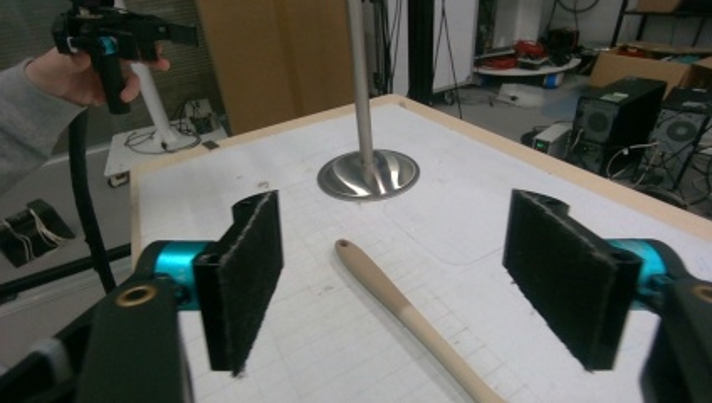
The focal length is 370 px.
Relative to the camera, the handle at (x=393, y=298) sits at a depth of 0.31 m.
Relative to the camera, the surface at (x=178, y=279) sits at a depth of 0.07 m.
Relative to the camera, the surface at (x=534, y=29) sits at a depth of 2.94 m.
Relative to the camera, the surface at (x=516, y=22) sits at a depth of 2.83 m.
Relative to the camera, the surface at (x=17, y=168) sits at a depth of 0.42 m.
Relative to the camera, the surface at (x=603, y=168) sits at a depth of 1.56 m.
